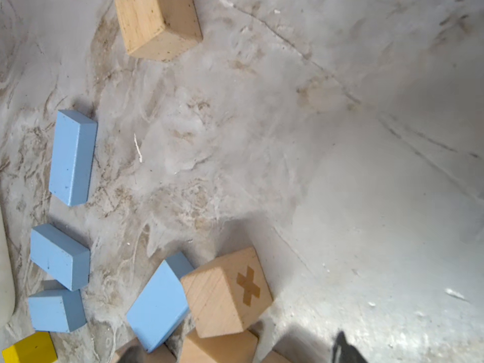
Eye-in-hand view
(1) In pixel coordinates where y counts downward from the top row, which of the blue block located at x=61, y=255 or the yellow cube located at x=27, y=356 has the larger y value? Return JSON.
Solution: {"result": "the yellow cube"}
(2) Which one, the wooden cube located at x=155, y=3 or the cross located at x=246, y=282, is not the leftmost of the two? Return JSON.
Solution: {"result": "the cross"}
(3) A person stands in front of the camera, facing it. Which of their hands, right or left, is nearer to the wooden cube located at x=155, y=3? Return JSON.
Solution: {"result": "right"}
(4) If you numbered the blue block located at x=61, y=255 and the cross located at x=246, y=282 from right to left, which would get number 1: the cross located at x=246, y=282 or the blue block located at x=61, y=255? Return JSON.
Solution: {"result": "the cross"}
